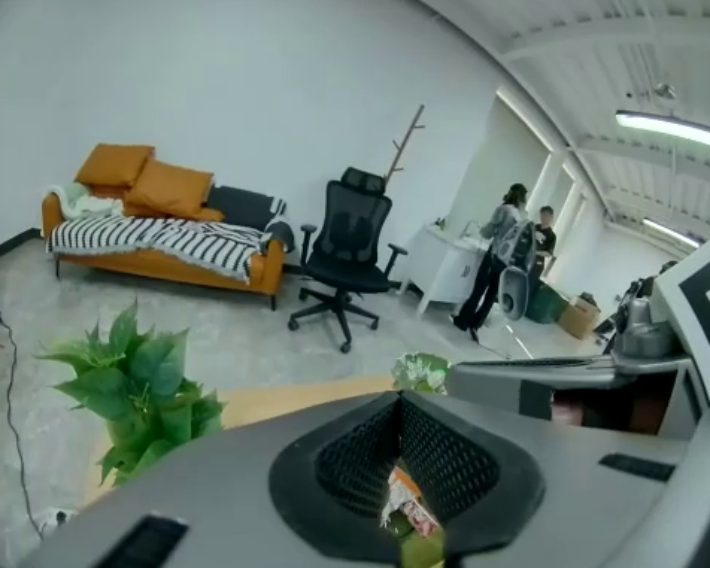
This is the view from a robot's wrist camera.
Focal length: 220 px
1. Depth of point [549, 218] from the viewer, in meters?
2.4 m.
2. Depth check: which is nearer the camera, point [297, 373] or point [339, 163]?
Point [297, 373].
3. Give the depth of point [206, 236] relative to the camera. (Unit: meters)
1.3 m.
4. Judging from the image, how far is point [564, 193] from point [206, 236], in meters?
4.9 m.
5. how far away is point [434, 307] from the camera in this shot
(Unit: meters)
2.4 m.
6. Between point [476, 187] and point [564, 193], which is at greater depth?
Point [564, 193].
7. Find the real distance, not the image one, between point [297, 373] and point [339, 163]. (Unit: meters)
1.6 m.
